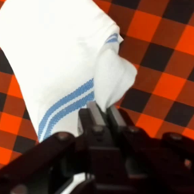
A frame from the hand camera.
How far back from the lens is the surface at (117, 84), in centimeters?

17.2 cm

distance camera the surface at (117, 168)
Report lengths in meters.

0.096 m

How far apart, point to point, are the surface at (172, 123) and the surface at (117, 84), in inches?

12.8 in

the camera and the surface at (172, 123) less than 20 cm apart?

no

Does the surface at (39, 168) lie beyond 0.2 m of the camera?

no

